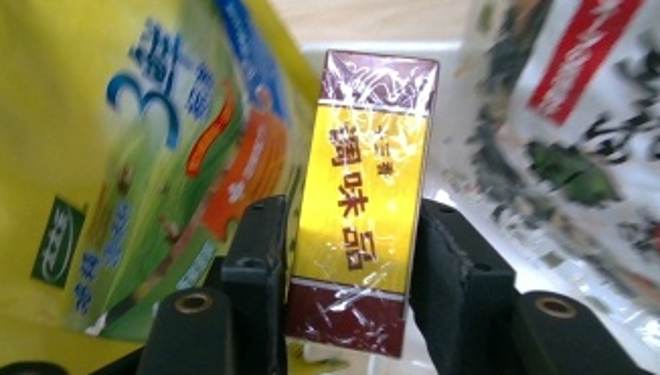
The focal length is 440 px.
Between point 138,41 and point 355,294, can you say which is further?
point 138,41

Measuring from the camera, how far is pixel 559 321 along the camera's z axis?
66mm

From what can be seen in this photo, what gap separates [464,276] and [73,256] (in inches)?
2.95

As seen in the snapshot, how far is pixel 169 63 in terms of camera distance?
113 millimetres

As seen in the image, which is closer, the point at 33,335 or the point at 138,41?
the point at 33,335

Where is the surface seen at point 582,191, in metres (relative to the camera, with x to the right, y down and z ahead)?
(0.084, 0.001, 0.152)

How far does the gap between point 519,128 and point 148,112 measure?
0.122 meters

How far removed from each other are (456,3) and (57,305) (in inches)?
11.16

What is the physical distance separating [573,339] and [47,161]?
9.4cm

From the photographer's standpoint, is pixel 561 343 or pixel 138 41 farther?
pixel 138 41

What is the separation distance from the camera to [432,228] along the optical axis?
0.289 feet

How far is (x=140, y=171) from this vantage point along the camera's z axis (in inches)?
4.20

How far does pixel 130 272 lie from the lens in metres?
0.102

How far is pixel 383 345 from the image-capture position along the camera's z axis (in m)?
0.081

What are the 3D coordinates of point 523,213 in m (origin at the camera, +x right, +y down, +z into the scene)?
(0.083, 0.012, 0.195)

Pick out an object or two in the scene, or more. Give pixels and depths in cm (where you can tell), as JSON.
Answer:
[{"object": "clear printed bag", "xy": [606, 138]}, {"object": "yellow pouch", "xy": [79, 159], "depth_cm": 9.0}]

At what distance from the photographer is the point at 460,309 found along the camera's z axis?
2.90 inches

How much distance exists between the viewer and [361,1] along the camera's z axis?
0.312m
